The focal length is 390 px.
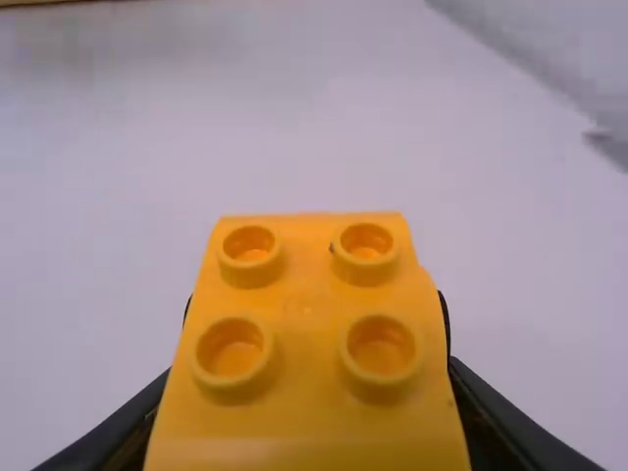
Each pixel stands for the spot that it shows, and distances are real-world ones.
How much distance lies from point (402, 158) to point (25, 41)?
0.326 m

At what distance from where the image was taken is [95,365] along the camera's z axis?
0.516 ft

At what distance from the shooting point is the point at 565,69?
0.351 meters

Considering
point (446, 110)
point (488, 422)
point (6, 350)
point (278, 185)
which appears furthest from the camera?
point (446, 110)

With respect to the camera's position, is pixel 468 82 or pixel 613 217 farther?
pixel 468 82

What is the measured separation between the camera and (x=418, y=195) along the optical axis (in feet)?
0.774

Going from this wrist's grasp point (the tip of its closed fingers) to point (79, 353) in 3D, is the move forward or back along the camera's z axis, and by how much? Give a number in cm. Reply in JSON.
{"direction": "forward", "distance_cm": 6.5}

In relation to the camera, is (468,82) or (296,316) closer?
(296,316)

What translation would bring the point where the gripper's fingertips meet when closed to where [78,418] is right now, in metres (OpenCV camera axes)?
(-0.090, 0.033, 0.049)

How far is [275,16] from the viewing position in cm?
38.7

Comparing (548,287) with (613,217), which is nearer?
(548,287)

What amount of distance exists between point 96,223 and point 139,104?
0.114 meters

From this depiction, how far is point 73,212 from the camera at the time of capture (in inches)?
8.17

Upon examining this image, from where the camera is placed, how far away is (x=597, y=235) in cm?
22.6

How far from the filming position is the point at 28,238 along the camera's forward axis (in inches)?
7.67

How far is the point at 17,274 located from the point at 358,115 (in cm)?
23.1

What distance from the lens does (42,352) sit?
0.159 metres

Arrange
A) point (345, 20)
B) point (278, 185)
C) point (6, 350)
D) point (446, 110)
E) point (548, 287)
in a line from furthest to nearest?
point (345, 20) > point (446, 110) > point (278, 185) > point (548, 287) > point (6, 350)

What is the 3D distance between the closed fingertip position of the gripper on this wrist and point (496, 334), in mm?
119

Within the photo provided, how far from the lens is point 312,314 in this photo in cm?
6.6

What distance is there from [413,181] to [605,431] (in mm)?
156

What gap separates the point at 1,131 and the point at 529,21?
45.5 cm

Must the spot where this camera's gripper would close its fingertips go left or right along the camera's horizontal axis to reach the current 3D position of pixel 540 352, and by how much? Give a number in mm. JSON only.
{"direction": "right", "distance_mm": 102}

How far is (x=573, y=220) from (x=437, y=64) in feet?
0.636

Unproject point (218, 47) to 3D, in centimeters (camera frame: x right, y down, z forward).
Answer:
(-8.5, -16.9, 33.6)

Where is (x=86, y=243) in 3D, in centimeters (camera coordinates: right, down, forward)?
(-11.7, 0.2, 19.5)

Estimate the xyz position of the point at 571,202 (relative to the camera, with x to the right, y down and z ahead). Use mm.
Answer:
(163, -24, 243)
